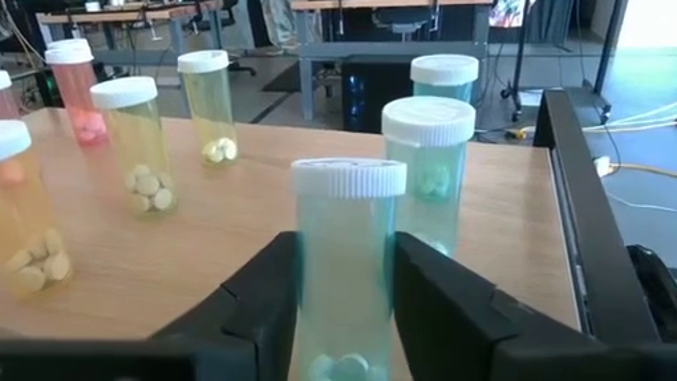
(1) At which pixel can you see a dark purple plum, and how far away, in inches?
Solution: No dark purple plum in view, so I can't say.
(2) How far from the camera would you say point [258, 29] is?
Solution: 192.1 inches
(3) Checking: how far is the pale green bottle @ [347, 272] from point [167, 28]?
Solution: 141.3 inches
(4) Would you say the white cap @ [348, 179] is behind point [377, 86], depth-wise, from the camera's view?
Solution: no
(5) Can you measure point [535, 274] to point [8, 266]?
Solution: 7.5 inches
